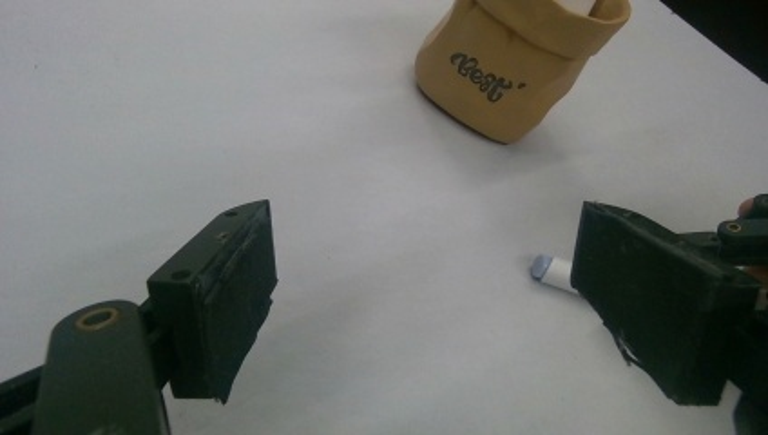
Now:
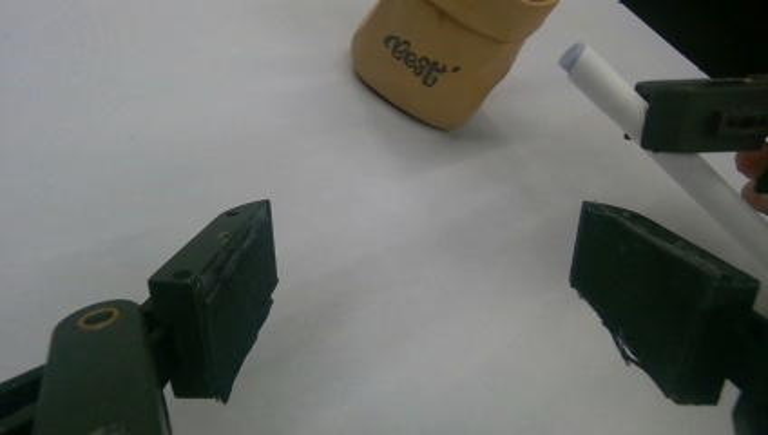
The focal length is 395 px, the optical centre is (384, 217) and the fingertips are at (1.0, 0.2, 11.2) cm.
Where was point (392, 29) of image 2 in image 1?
[459, 47]
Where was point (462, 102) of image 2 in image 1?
[524, 117]
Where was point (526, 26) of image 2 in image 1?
[592, 43]
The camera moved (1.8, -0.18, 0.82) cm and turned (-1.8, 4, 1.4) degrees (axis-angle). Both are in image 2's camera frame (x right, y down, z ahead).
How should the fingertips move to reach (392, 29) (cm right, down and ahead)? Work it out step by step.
In image 1: (459, 47)
Lens distortion: small
Without the rotation = (459, 47) rotated by (1.8, -4, -1.4) degrees = (427, 32)
Shift in x = 427 − 392 = 35 px
Pixels from centre = 427 − 384 = 43 px
Depth = (focal length × move right − pixels from centre × move ahead) ÷ shift = (395 × 1.8 − 43 × 0.82) ÷ 35 = (711 − 35.26) ÷ 35 = 675.74 ÷ 35 = 19.3 cm
Right of the camera = (x − centre x) × depth ÷ focal length = (392 − 384) × 19.3 ÷ 395 = 0.4 cm
Down from the camera = (y − centre y) × depth ÷ focal length = (29 − 217) × 19.3 ÷ 395 = -9.2 cm
Offset = (right, down, depth) − fingertips = (0.4, -9.2, 19.3) − (1.0, 0.2, 11.2) = (-0.6, -9.4, 8.1) cm
Would closing now pinch that exact spot? no
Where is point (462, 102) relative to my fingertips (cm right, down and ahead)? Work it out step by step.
In image 1: (524, 117)
Lens distortion: small
Without the rotation = (524, 117) rotated by (1.8, -4, -1.4) degrees = (492, 103)
Shift in x = 492 − 462 = 30 px
Pixels from centre = 492 − 384 = 108 px
Depth = (focal length × move right − pixels from centre × move ahead) ÷ shift = (395 × 1.8 − 108 × 0.82) ÷ 30 = (711 − 88.56) ÷ 30 = 622.44 ÷ 30 = 20.7 cm
Right of the camera = (x − centre x) × depth ÷ focal length = (462 − 384) × 20.7 ÷ 395 = 4.1 cm
Down from the camera = (y − centre y) × depth ÷ focal length = (102 − 217) × 20.7 ÷ 395 = -6.0 cm
Offset = (right, down, depth) − fingertips = (4.1, -6.0, 20.7) − (1.0, 0.2, 11.2) = (3.1, -6.2, 9.5) cm
Would closing now pinch that exact spot? no
